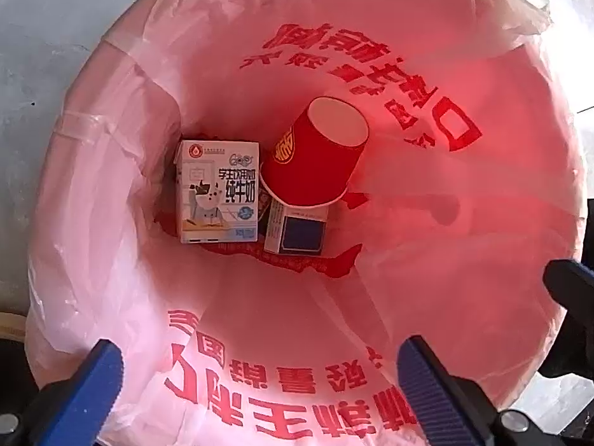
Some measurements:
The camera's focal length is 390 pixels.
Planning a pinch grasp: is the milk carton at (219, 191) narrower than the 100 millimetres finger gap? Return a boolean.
True
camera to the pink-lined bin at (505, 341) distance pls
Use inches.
7.6 inches
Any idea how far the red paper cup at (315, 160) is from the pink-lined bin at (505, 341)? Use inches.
7.7 inches
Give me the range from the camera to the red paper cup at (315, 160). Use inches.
12.0 inches
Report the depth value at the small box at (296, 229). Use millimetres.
357 millimetres
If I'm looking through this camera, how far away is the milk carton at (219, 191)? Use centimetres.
31.4 centimetres
